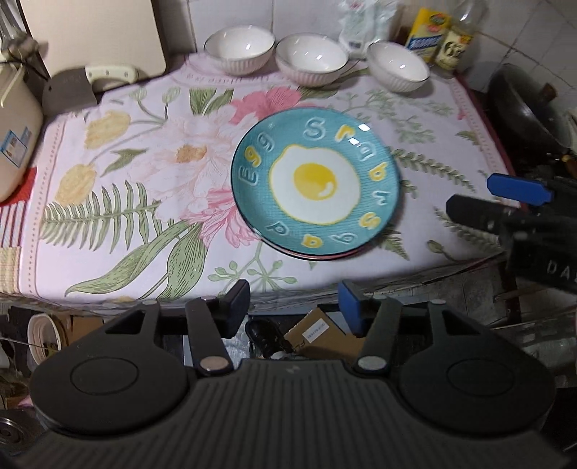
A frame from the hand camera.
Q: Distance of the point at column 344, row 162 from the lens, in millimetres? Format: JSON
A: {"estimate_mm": 336}
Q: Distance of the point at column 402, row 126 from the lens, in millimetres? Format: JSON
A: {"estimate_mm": 397}
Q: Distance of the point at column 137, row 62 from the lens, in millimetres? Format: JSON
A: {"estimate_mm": 359}
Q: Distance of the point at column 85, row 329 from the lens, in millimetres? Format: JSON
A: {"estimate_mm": 902}
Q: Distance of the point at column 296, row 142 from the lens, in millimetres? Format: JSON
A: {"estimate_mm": 340}
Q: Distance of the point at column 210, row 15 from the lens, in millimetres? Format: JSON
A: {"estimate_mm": 358}
